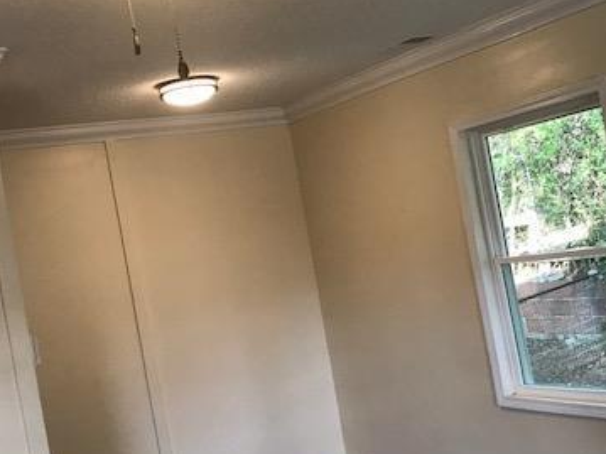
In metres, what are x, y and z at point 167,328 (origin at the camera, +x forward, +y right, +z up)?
(4.70, -0.75, -0.57)

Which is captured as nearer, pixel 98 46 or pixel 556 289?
pixel 98 46

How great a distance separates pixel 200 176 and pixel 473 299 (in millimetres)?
1783

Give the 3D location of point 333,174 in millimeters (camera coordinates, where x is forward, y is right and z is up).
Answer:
(4836, 178, 304)

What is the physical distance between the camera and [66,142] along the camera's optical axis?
4.51m

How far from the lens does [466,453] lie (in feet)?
13.8

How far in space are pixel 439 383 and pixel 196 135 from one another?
1.98 m

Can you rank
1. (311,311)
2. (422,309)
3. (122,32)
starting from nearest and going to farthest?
(122,32)
(422,309)
(311,311)

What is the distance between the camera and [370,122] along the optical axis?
14.7ft

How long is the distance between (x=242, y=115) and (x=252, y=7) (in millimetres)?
2050

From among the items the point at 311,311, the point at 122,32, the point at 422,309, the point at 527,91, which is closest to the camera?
the point at 122,32

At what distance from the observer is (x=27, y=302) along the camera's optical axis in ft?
14.2

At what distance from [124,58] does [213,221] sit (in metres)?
1.66

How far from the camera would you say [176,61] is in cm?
353

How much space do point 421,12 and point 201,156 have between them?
6.38 ft

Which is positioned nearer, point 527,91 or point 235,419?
point 527,91

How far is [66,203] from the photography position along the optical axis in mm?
4482

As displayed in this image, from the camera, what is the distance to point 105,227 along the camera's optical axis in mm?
4580

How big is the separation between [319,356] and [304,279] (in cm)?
49

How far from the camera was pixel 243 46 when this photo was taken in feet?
11.3

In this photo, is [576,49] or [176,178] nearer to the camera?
[576,49]

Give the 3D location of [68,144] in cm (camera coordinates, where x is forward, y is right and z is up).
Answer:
(452, -125, 44)

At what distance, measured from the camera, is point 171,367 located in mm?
4688
